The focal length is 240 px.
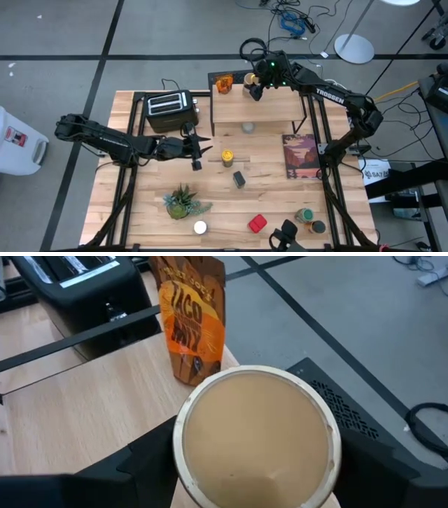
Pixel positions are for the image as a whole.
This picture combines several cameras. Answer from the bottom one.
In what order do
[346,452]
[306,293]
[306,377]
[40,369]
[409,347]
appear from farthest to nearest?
[306,293] > [409,347] > [306,377] > [40,369] > [346,452]

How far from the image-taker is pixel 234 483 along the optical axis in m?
0.081

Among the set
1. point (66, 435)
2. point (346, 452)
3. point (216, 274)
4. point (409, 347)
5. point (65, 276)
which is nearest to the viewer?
point (346, 452)

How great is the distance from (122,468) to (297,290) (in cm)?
186.6

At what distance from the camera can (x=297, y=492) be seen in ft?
0.254

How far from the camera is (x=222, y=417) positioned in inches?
3.57

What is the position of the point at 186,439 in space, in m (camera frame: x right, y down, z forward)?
(-0.013, 0.020, 0.086)

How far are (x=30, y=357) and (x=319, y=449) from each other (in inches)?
9.03

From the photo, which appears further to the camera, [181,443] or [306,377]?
[306,377]

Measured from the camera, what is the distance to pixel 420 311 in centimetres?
158.9

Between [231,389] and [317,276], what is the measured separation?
2.018 meters

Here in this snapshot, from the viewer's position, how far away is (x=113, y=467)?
61 mm

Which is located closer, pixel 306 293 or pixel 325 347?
pixel 325 347

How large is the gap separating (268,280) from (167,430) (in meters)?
1.880

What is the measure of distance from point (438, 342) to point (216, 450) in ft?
6.262

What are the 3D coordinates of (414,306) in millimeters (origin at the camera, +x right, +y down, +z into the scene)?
(1311, -515, 1617)

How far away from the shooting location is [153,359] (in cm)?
24.3

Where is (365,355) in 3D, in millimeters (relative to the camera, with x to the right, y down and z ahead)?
(823, -152, 1380)

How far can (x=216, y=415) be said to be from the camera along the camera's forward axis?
0.091 m

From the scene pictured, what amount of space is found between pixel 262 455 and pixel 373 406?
4.425 ft

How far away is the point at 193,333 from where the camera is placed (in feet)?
0.603

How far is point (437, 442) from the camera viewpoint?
3.584 ft

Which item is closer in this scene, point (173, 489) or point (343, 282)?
point (173, 489)
